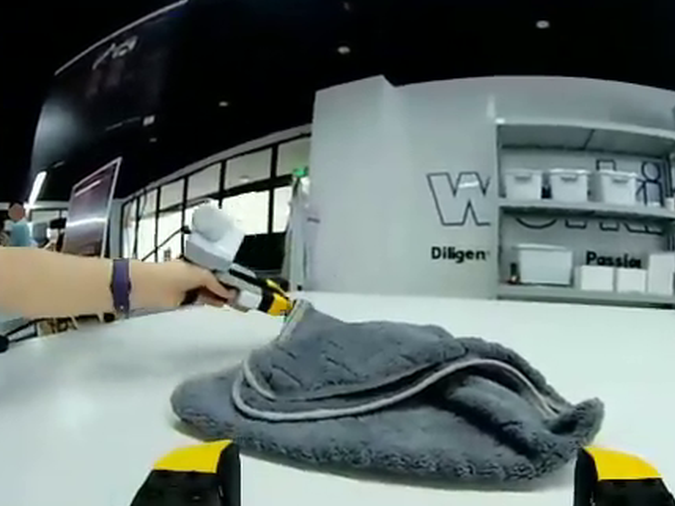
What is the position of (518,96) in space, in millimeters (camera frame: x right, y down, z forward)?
(1472, -1434, 2367)

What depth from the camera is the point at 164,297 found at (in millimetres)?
370

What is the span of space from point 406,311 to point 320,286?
2.271 meters

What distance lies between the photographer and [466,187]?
8.417ft

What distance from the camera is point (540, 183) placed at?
1888mm

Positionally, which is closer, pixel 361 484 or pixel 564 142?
pixel 361 484

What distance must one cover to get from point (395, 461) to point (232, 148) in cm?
498.1

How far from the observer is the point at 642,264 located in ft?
5.511

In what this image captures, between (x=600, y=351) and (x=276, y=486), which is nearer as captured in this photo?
(x=276, y=486)

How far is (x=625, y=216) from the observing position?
6.140 feet

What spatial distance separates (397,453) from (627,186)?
230.9 cm

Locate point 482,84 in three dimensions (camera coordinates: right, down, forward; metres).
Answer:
(1.192, -1.566, 2.508)

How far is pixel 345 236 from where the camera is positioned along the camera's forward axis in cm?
293.7

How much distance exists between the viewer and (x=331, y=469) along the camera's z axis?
0.572ft

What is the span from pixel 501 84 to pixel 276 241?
2.898 metres

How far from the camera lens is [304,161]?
12.829ft

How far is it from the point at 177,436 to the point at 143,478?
61mm

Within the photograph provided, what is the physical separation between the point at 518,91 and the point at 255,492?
314.2cm

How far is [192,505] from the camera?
0.064 metres

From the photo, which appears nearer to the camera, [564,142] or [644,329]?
[644,329]

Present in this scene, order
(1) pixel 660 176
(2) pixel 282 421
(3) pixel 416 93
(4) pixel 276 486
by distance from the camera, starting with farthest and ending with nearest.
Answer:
(3) pixel 416 93 → (1) pixel 660 176 → (2) pixel 282 421 → (4) pixel 276 486

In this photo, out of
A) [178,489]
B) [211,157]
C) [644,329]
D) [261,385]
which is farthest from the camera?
[211,157]

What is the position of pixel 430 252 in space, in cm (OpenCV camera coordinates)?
(76.4, -1.3, 268.7)
